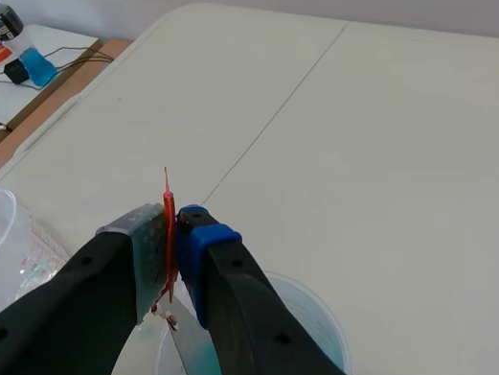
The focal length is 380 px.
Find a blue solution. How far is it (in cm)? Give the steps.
Pixel: (41, 69)
Endpoints: (29, 75), (45, 59)
Apparent size = sqrt((45 - 29)**2 + (75 - 59)**2) = 23 px
Physical size ~ 5.9 cm
Distance from the camera = focal length * physical size / apparent size = 380 * 5.9 / 23 = 97.5 cm
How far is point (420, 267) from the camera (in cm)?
26.1
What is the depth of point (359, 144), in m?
0.330
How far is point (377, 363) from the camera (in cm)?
23.7
